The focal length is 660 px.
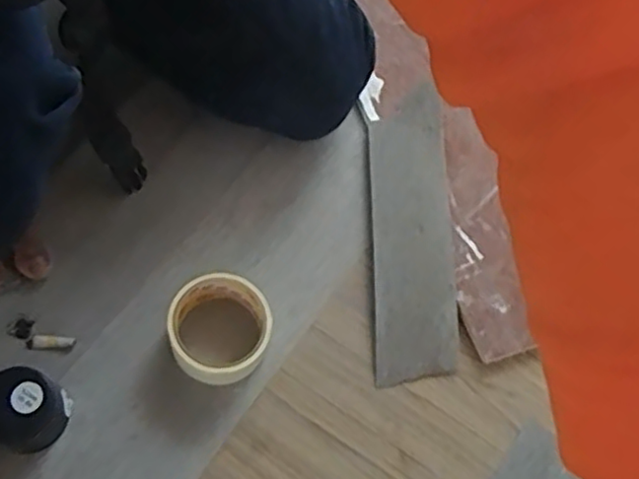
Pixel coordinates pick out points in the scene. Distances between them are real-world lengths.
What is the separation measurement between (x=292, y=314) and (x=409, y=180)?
0.196m

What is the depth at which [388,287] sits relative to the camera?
65.7 centimetres

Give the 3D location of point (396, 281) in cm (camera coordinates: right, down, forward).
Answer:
(7.6, 4.2, 65.9)

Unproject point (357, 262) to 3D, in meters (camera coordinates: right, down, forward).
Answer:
(0.038, 0.024, 0.671)

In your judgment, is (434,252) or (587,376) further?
(434,252)

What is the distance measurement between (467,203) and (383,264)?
0.116 metres

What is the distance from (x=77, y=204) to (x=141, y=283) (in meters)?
0.107

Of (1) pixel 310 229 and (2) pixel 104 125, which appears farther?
(1) pixel 310 229

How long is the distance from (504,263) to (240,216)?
27.2 cm

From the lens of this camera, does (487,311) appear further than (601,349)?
Yes

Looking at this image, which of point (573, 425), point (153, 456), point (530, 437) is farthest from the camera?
point (530, 437)

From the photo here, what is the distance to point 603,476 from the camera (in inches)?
9.39

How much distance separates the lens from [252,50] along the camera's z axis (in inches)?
23.19

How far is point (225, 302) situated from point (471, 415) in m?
0.255

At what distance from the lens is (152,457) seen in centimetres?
56.2

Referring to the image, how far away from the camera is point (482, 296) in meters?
0.660

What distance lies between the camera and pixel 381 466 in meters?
0.588

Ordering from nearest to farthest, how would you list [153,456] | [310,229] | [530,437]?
[153,456]
[530,437]
[310,229]

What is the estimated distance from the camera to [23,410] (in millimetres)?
516

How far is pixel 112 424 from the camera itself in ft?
1.867

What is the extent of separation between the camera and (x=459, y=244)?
680 mm

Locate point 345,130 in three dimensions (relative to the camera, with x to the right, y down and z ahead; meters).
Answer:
(0.028, -0.121, 0.735)

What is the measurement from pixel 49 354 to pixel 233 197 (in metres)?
0.238
